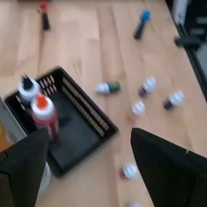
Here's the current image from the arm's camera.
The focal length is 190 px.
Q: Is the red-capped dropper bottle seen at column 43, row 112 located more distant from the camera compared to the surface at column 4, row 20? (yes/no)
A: No.
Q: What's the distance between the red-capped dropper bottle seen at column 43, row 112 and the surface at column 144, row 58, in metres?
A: Approximately 0.286 metres.
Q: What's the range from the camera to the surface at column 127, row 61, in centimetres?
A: Approximately 42.1 centimetres.
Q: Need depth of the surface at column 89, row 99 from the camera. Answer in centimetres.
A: Approximately 29.6 centimetres.
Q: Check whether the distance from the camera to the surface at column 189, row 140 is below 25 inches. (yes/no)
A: Yes.
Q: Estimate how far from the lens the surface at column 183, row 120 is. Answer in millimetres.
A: Approximately 370 millimetres.
